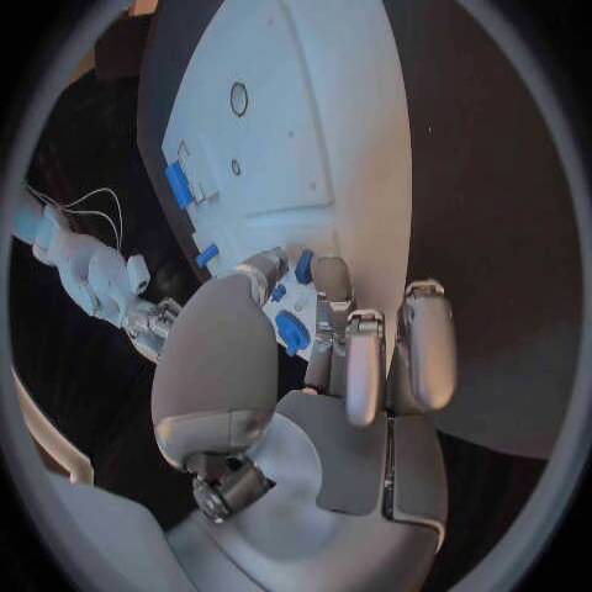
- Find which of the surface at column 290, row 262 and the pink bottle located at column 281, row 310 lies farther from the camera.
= No pink bottle in this image
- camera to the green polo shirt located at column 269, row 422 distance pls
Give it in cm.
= Not in view
